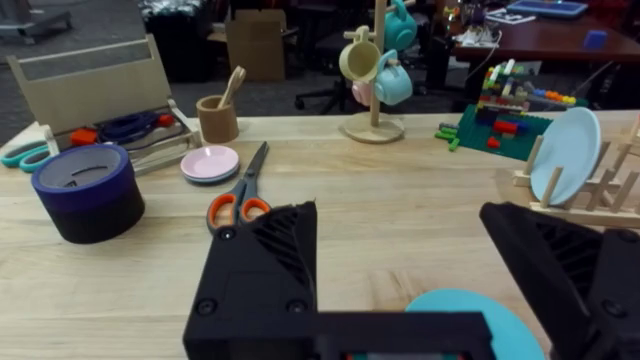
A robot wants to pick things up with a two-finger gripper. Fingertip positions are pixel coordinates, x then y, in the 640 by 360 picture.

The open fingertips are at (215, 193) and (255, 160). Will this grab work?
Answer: No

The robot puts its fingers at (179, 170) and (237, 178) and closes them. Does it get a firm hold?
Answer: Yes

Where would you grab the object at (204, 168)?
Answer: [[179, 176], [243, 163]]

